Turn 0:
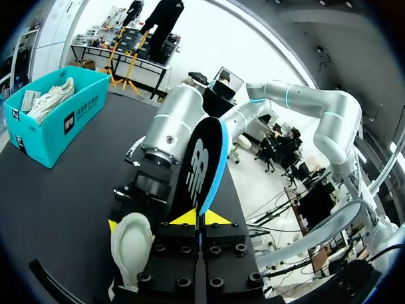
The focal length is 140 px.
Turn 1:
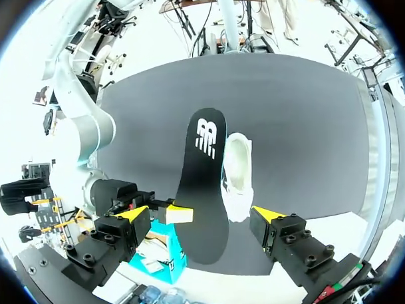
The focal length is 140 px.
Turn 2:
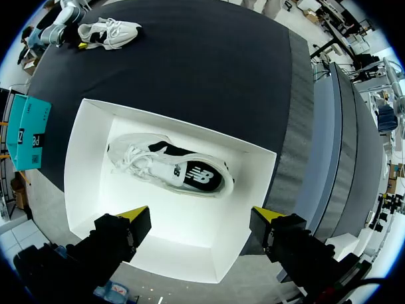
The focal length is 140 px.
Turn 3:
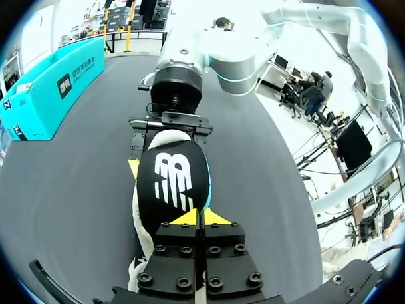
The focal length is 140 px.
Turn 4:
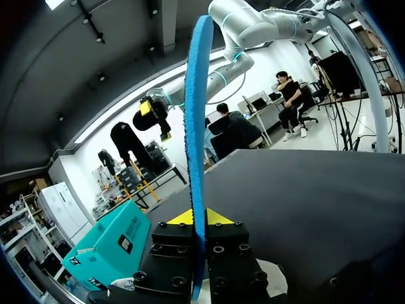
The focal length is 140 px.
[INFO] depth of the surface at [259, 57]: 11.5 feet
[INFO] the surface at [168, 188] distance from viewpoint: 10.2 feet
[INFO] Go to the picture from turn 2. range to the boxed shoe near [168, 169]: 0.8 feet
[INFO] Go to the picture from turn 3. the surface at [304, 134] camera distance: 7.7 feet
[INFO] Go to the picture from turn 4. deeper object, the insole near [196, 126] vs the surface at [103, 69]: The surface at [103, 69]
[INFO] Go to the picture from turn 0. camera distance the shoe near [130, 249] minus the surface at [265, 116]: -9.7 feet
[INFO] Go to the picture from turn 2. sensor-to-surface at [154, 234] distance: 1.1 feet
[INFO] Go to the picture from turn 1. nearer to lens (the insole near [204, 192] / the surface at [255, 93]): The insole near [204, 192]
